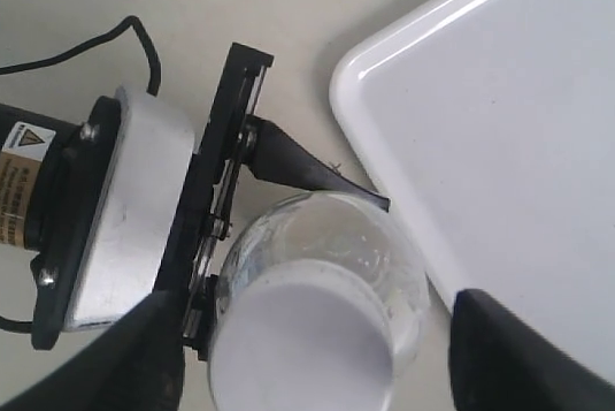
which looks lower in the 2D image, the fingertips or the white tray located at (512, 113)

the fingertips

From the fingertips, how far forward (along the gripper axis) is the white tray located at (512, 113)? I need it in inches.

8.8

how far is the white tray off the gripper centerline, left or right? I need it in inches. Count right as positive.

4.6

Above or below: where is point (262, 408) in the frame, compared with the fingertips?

below

